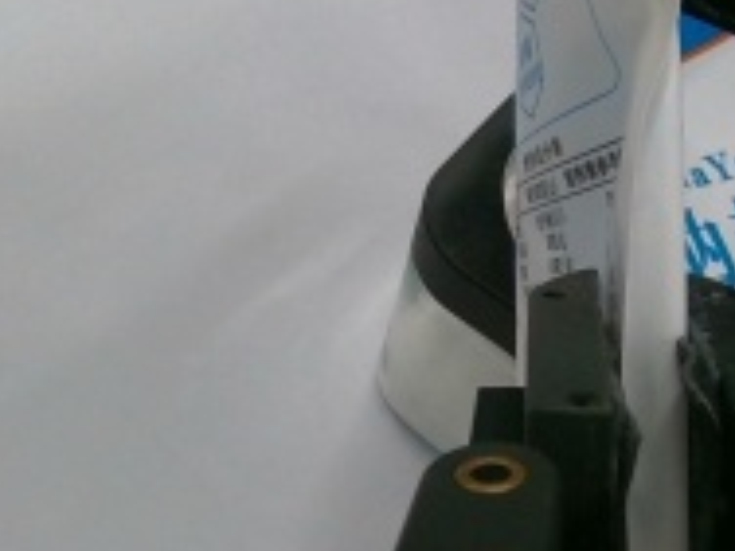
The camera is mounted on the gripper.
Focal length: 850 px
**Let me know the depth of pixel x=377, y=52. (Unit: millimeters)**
About 295mm.

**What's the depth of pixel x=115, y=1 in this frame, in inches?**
It's about 11.5in away.

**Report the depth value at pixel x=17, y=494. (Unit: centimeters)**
Looks like 20.9cm.

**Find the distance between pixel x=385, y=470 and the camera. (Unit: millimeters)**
218mm from the camera.

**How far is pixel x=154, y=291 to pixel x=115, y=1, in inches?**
About 4.2in apart.

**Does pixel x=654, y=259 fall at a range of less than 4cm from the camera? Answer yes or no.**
no

